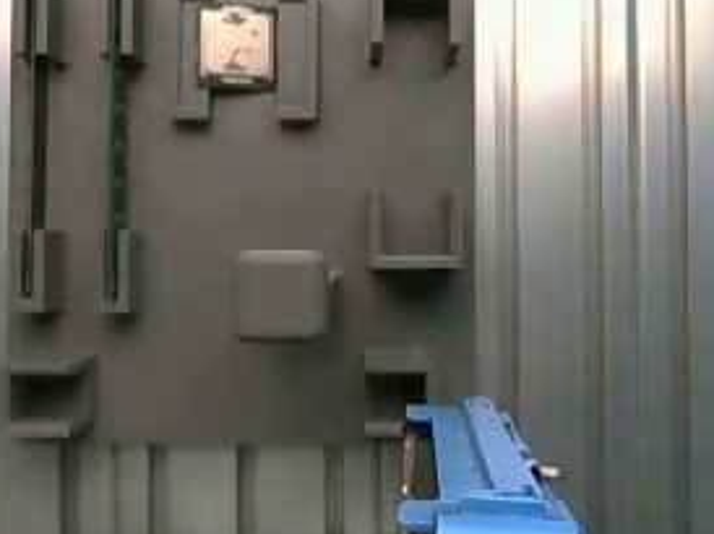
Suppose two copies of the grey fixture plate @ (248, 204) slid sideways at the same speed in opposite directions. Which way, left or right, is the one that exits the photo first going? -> Left.
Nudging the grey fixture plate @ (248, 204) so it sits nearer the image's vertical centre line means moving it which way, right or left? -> Right.
